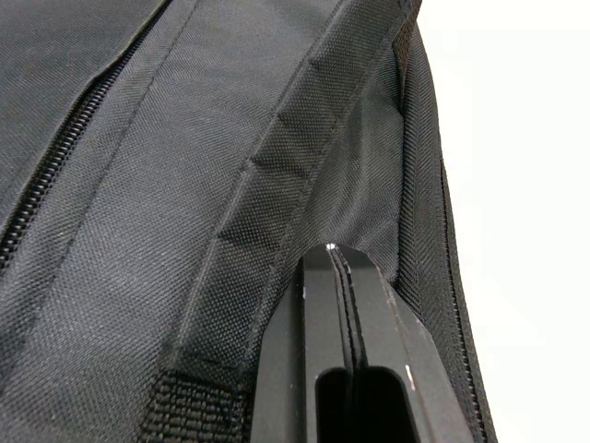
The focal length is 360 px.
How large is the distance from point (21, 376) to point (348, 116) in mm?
101

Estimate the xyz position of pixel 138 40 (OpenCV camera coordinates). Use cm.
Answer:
(-4.8, -5.6, 11.0)

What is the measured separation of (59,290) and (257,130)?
0.059m

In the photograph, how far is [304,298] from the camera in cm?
6.9

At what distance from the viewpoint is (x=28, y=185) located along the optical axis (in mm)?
79

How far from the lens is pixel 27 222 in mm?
75

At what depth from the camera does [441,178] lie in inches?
4.62

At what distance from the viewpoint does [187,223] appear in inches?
3.27

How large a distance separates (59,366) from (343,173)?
0.084m

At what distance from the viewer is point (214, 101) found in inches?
3.99

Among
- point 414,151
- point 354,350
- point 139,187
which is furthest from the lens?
point 414,151

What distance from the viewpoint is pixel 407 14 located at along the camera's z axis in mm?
112

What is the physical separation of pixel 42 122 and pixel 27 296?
0.049 m

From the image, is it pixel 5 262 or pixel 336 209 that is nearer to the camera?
pixel 5 262

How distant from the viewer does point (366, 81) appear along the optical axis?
0.368ft

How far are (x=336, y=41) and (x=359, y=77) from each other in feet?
0.043

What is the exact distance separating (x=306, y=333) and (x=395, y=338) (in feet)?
0.051

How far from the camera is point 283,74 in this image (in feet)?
0.363

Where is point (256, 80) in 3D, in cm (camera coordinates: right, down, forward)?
(-1.2, -4.2, 10.8)

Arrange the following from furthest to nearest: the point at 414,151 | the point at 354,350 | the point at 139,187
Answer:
the point at 414,151, the point at 139,187, the point at 354,350

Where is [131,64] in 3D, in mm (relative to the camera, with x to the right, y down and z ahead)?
(-48, -46, 104)

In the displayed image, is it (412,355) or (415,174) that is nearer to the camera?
(412,355)

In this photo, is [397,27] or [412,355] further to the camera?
[397,27]
